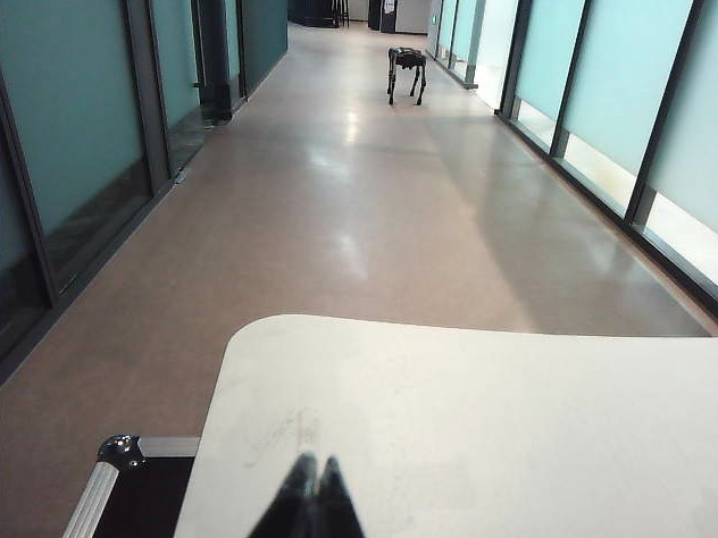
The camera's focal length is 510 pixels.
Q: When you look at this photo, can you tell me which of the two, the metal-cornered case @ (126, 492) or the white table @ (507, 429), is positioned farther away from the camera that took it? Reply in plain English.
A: Between the metal-cornered case @ (126, 492) and the white table @ (507, 429), the one lying at greater depth is the metal-cornered case.
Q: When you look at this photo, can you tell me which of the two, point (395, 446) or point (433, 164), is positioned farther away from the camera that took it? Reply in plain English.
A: Between point (395, 446) and point (433, 164), the one lying at greater depth is point (433, 164).
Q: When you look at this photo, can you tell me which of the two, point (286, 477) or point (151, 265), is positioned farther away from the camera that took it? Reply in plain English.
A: Between point (286, 477) and point (151, 265), the one lying at greater depth is point (151, 265).
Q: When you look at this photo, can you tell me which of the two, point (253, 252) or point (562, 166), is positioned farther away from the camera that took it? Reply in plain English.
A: Between point (253, 252) and point (562, 166), the one lying at greater depth is point (562, 166).
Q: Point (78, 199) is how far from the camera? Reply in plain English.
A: From the viewpoint of this photo, point (78, 199) is 1.96 meters away.
